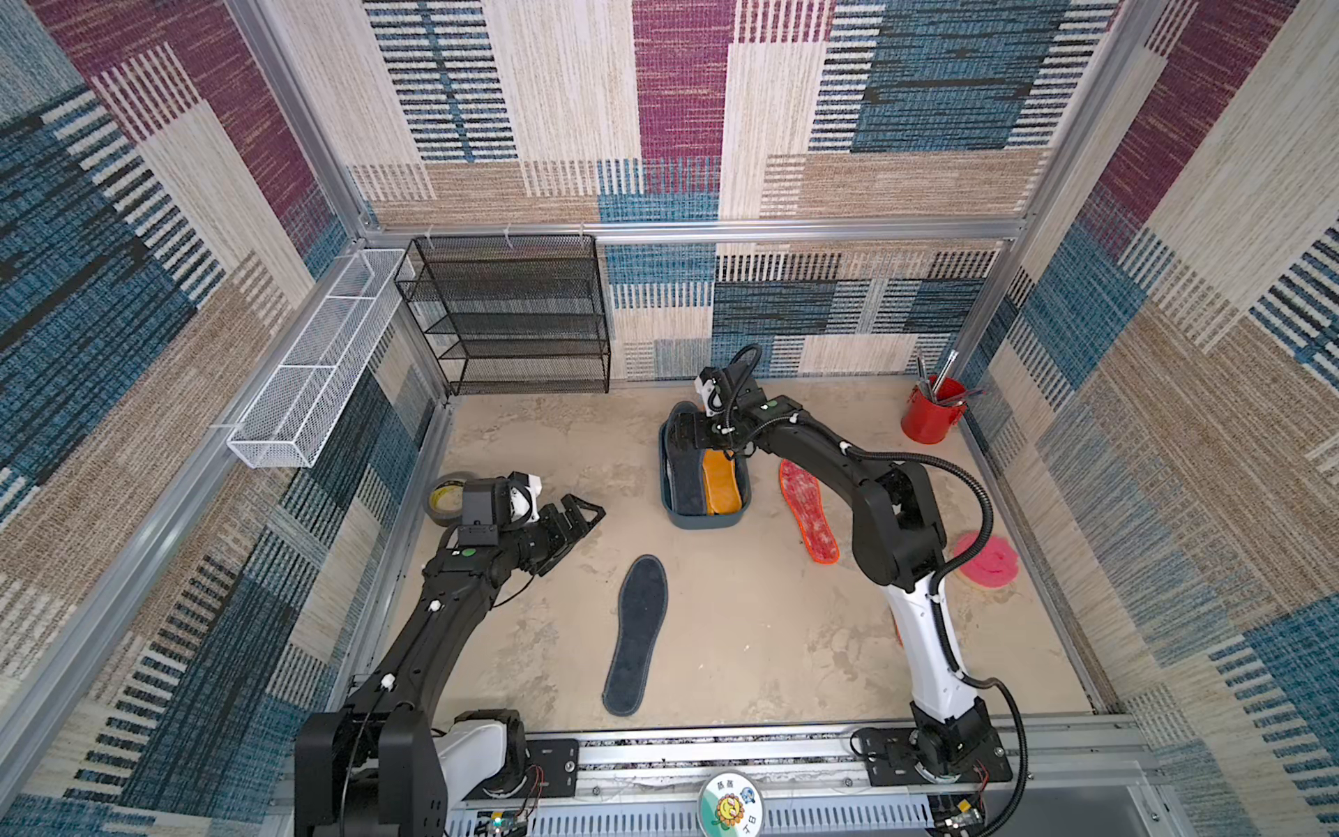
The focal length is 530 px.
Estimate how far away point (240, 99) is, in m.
0.702
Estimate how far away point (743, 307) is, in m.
1.120
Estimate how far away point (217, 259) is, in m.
0.661
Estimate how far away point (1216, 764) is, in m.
0.669
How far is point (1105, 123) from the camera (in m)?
0.811
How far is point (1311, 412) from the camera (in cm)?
54.8
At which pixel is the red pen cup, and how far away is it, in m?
(931, 410), 1.050 m
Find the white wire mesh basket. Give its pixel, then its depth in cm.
(296, 412), 73.0 cm
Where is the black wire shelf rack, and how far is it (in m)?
(498, 310), 1.105 m
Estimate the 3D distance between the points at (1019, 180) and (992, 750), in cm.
91.4
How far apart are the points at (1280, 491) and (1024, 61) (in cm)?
65.6
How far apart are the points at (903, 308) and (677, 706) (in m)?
0.897
